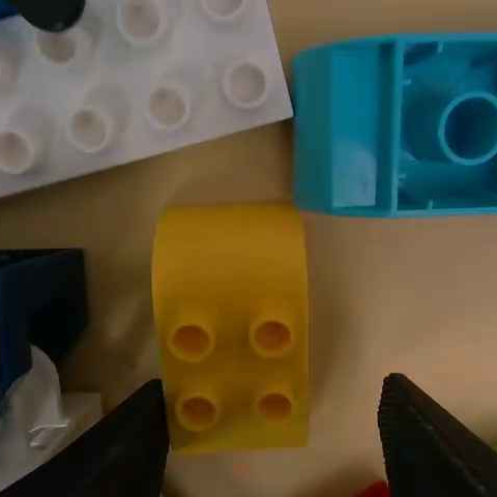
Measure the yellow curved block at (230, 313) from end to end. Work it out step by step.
Physical size: about 5.6 cm
Edges: (225, 205), (238, 450)
Apparent size = sqrt((238 - 225)^2 + (450 - 205)^2) = 245 px
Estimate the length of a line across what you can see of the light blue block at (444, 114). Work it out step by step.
Physical size: about 3.1 cm
Edges: (443, 34), (447, 214)
Apparent size = sqrt((447 - 443)^2 + (214 - 34)^2) = 180 px
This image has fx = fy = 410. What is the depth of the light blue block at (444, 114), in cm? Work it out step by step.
Distance from the camera = focal length * physical size / apparent size = 410 * 3.1 / 180 = 7.1 cm
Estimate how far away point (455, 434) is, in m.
0.07
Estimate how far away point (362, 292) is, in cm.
10.6
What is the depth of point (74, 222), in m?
0.10
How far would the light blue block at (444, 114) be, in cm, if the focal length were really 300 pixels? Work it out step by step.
Distance from the camera = focal length * physical size / apparent size = 300 * 3.1 / 180 = 5.2 cm
